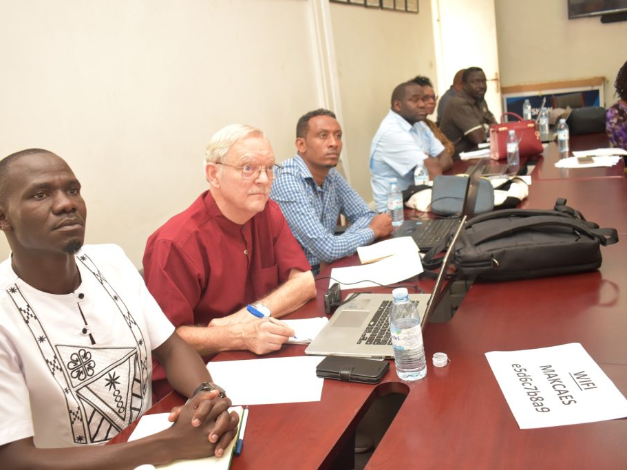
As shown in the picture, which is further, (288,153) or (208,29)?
(288,153)

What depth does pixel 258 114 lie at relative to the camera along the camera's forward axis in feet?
12.2

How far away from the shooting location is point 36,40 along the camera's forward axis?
7.28 ft

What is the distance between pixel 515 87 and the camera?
814 centimetres

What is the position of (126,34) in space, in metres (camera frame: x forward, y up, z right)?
(2.64, 0.92, -0.86)

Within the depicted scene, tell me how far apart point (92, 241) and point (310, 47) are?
265cm

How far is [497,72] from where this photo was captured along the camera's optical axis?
25.5 feet

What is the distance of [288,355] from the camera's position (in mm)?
1560

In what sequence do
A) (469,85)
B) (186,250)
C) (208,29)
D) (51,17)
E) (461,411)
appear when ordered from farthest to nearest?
(469,85) > (208,29) > (51,17) > (186,250) > (461,411)

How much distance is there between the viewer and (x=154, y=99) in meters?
2.82

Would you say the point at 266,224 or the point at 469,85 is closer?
the point at 266,224

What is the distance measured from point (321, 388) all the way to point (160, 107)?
196 cm

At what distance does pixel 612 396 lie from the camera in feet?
3.84

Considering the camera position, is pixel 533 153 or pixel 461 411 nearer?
pixel 461 411

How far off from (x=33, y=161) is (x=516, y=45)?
801 centimetres

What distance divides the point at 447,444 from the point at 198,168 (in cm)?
236

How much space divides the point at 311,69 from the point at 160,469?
3.78 meters

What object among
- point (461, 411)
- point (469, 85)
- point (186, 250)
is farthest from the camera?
point (469, 85)

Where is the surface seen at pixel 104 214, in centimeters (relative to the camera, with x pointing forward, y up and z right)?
(252, 9, -92)

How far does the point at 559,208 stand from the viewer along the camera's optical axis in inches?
85.7

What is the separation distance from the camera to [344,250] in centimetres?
246

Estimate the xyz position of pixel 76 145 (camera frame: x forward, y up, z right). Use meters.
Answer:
(2.39, 0.37, -0.99)

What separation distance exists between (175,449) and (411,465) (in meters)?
0.46
